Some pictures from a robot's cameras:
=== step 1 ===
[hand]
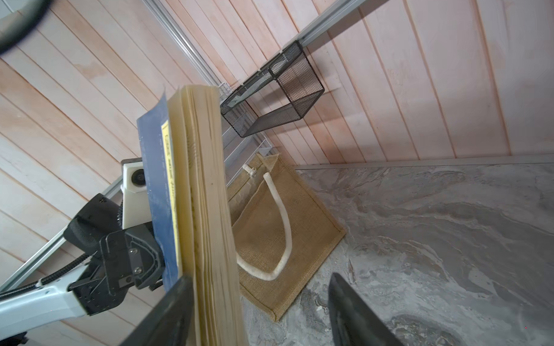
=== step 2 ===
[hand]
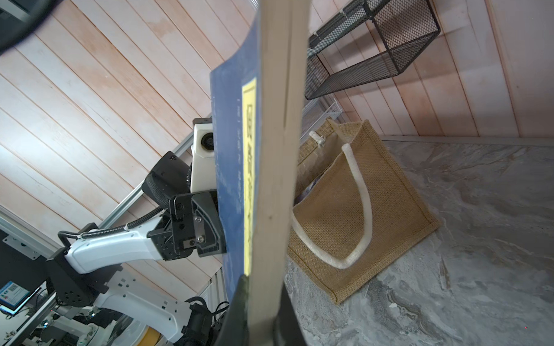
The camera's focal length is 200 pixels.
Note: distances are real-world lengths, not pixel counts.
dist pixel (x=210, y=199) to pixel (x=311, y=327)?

387 mm

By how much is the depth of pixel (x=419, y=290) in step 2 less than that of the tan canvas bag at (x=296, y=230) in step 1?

92 mm

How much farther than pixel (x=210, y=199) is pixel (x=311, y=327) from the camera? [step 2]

228 mm

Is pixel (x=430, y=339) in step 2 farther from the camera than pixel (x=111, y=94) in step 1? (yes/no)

no

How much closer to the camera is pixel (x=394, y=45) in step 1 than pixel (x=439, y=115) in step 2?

128 mm

